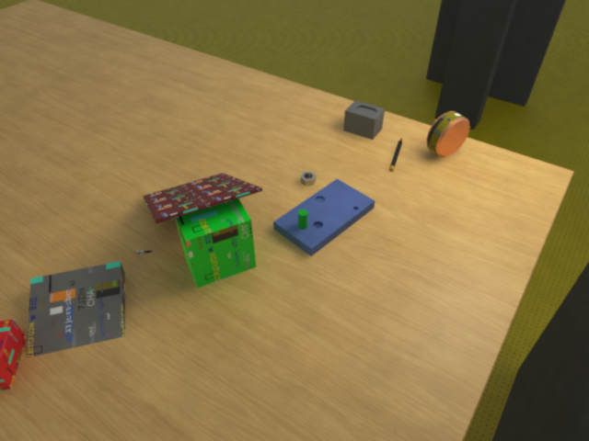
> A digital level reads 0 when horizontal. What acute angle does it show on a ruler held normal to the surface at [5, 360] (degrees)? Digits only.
0
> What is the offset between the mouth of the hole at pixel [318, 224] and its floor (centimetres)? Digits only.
0.7
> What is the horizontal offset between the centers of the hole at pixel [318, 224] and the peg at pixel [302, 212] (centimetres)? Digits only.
2.5
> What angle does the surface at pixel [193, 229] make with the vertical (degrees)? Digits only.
90
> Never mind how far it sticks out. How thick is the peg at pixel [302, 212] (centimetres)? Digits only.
1.5
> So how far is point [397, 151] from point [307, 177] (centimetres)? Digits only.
19.4
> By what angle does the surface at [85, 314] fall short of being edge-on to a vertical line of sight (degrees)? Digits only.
77
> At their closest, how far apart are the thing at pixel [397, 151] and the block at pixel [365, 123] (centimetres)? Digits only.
5.0
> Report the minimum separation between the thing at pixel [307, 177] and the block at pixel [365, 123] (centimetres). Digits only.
17.2
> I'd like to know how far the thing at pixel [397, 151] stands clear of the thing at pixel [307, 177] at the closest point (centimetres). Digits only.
14.3
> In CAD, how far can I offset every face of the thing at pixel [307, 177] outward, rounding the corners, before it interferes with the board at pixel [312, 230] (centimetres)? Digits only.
3.2
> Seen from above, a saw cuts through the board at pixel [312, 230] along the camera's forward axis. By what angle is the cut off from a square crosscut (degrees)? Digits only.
45
